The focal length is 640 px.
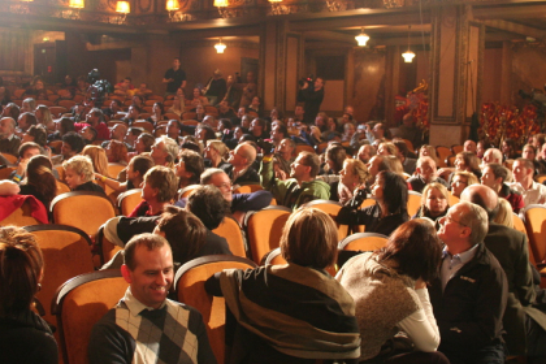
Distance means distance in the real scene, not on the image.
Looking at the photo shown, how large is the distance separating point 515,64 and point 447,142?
442 cm

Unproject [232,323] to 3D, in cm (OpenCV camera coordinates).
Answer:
(-15, 52, 233)

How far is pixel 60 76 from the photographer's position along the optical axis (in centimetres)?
1772

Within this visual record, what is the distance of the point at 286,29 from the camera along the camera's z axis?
542 inches

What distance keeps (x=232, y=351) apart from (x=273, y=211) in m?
1.70

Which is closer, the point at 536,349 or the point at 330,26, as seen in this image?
the point at 536,349

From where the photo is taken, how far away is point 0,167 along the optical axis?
5.70 m

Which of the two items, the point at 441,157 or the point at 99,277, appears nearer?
the point at 99,277

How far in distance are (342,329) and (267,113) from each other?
476 inches

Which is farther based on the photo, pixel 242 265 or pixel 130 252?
pixel 242 265

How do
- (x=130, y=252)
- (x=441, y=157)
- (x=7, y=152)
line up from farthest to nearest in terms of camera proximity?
(x=441, y=157), (x=7, y=152), (x=130, y=252)

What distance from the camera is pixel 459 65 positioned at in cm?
1107

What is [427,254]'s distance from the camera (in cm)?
237

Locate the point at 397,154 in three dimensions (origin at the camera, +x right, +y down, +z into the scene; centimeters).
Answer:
(126, -28, 643)

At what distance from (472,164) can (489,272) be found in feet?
10.2

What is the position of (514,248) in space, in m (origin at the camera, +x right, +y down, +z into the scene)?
(1.17, 0.33, 3.07)

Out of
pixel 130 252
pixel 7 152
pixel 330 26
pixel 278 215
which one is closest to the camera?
pixel 130 252

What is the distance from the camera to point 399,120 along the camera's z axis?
48.8 ft

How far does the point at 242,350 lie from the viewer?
7.41ft

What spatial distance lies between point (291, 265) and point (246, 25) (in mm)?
12992

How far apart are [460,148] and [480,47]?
6.72 ft

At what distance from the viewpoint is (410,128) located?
11.9 meters

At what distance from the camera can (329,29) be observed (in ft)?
43.5
